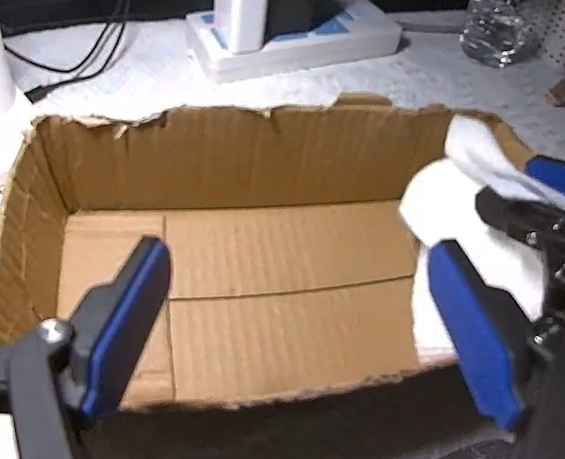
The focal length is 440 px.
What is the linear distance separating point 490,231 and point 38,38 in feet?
1.192

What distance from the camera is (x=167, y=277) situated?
0.117 meters

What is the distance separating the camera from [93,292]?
9.2 centimetres

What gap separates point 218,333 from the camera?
0.204 metres

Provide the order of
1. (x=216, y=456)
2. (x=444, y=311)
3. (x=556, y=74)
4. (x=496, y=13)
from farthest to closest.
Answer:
(x=556, y=74), (x=496, y=13), (x=216, y=456), (x=444, y=311)

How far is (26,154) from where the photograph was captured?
166mm

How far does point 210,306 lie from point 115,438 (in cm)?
8.1

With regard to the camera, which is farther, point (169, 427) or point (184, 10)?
point (184, 10)

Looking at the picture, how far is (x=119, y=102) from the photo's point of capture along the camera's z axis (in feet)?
0.942

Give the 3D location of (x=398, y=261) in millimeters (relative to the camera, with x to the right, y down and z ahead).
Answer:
(65, 20, 243)

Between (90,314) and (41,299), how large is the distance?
0.364 ft

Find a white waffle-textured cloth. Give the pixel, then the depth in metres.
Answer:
[470,159], 0.205 metres

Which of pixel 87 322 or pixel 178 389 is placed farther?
pixel 178 389

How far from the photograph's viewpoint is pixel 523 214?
0.157 metres

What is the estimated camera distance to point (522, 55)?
1.405 ft

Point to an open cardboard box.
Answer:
(227, 159)

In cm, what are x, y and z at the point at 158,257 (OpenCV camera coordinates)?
(-3.2, 0.8, 10.9)

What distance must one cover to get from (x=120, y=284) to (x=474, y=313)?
0.078 meters

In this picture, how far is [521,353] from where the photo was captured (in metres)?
0.073
